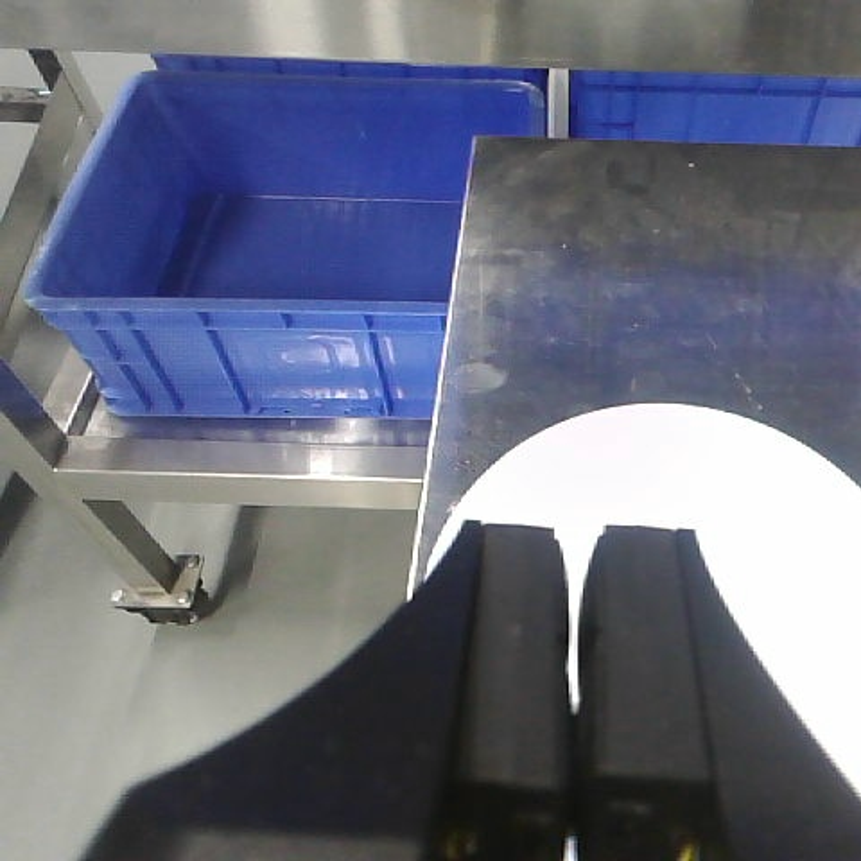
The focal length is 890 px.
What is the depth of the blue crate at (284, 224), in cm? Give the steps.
Actual size ≈ 36.3 cm
Edges: (279, 415), (289, 78)
Apparent size = sqrt((289 - 279)^2 + (415 - 78)^2) = 337 px
Depth = focal length * actual size / apparent size = 890 * 36.3 / 337 = 95.9 cm
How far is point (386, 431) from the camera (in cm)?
87.2
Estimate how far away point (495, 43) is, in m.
0.462
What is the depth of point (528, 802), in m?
0.076
